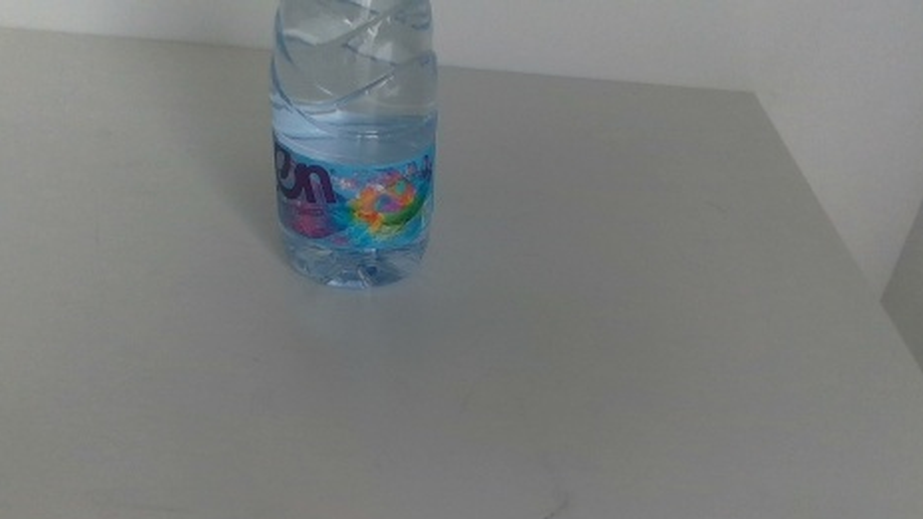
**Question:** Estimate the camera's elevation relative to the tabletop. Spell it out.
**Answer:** Twenty-one centimetres

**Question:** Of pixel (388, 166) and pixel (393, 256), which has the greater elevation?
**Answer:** Pixel (388, 166)

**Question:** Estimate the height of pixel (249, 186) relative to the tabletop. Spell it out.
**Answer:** Zero centimetres

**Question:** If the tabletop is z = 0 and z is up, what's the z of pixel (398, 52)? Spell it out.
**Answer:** Ten centimetres

